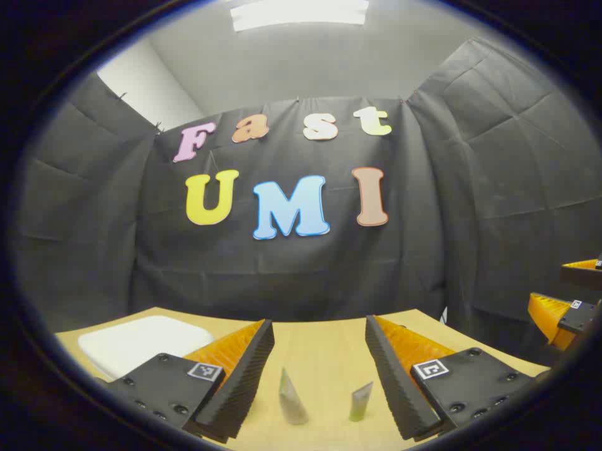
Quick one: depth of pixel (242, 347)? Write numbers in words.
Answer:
four inches
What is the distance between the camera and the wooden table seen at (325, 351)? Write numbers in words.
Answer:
nineteen inches
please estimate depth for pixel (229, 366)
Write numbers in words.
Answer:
three inches
